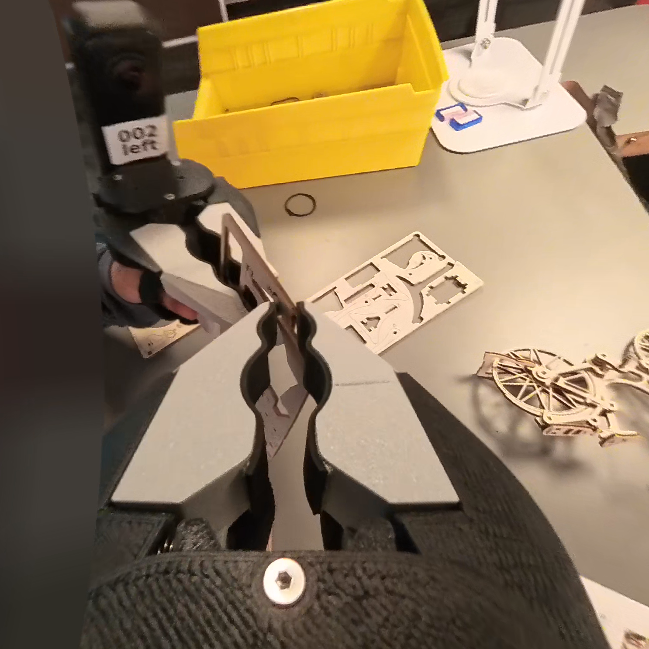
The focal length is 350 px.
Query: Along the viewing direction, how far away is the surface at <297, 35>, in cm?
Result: 48.2
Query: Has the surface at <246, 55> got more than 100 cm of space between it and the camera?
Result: no
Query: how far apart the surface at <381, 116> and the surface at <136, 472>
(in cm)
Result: 41.2
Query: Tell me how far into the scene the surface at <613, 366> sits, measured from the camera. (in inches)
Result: 11.1
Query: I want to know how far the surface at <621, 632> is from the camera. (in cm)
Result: 21.5
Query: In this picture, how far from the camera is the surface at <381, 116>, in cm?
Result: 38.3
